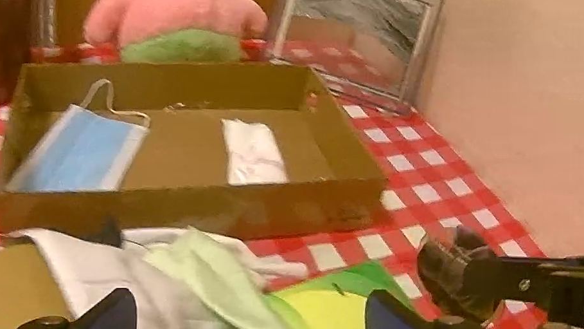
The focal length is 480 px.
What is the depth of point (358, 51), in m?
0.627
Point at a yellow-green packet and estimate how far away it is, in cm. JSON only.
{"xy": [329, 320], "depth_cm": 27.0}
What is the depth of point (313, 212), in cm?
42.2
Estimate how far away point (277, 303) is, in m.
0.277
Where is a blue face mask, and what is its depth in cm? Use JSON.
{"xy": [86, 153], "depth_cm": 46.6}
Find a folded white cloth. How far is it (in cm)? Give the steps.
Position in the image: (253, 153)
Opposite edges: (227, 153), (278, 150)
Span in the image = sqrt((278 - 227)^2 + (153 - 150)^2) = 51 px
Physical span ≈ 5.3 cm
Depth = focal length * physical span / span in the image = 480 * 5.3 / 51 = 49.9 cm
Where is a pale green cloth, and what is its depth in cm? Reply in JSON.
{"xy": [239, 288], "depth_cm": 25.9}
